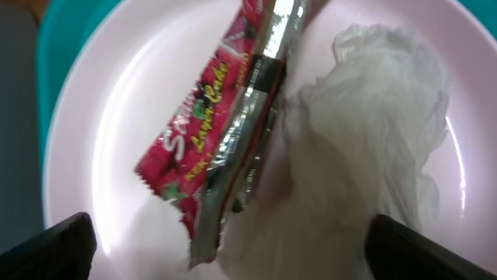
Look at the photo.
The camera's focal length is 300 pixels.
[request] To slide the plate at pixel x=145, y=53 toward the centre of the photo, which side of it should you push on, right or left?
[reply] left
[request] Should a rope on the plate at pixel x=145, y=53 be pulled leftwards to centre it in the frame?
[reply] no
